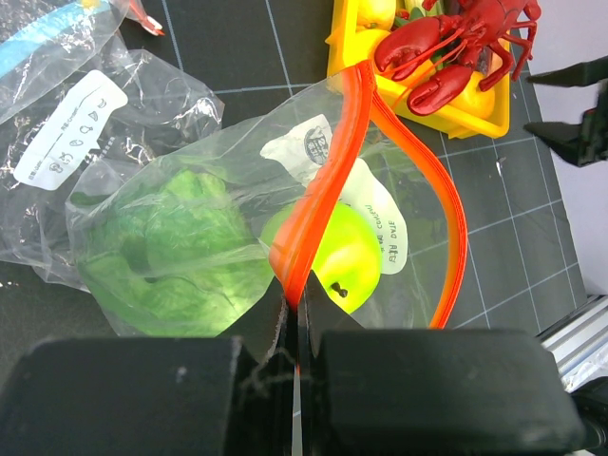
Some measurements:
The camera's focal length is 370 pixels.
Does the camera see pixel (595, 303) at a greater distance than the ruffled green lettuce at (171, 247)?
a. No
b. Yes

b. Yes

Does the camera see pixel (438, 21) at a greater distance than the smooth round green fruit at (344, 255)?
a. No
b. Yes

b. Yes

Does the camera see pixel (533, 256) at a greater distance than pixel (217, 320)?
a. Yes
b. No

a. Yes

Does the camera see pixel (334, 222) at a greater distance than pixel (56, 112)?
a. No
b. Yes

a. No

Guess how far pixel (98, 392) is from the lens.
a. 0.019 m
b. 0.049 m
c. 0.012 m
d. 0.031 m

d. 0.031 m

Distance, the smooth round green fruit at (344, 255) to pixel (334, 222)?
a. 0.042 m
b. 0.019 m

b. 0.019 m

